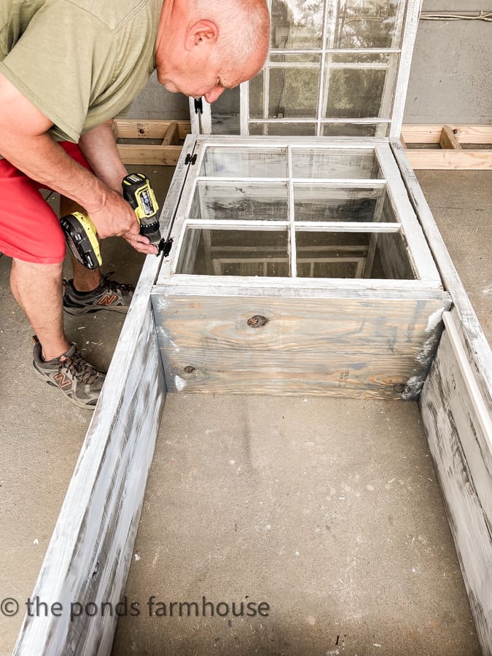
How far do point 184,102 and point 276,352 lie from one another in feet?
7.95

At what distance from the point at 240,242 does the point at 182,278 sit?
35 centimetres

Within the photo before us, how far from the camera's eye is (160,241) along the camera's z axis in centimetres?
141

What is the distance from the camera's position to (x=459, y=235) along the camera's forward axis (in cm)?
227

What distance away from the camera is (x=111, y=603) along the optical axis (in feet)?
3.31

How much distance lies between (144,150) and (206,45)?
189 cm

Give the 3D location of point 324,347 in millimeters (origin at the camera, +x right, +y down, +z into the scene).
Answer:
(228, 56, 1349)

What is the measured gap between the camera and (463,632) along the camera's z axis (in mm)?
1032

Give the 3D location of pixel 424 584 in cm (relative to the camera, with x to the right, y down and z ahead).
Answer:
(42, 61, 110)

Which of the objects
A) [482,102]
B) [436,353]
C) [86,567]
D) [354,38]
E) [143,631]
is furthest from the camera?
[482,102]

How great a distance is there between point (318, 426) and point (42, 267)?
0.94 meters

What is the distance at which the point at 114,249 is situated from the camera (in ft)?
7.33

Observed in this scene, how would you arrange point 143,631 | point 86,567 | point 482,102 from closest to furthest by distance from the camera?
point 86,567
point 143,631
point 482,102

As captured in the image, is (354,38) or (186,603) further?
(354,38)

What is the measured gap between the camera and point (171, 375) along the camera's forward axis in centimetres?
148

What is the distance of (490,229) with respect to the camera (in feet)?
7.54

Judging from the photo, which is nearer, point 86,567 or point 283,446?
point 86,567

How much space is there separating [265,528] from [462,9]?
10.00ft

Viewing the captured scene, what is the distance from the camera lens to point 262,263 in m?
1.50

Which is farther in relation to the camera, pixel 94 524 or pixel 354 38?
pixel 354 38

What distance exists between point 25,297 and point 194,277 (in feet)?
1.71

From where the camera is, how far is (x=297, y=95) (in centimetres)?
208

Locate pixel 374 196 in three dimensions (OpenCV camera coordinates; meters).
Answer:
(0.47, -0.48, 1.71)
